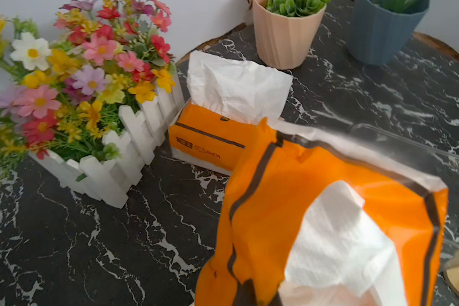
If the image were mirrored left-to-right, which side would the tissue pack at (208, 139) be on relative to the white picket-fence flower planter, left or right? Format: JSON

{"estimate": "left"}

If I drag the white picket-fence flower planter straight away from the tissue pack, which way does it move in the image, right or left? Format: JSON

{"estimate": "left"}

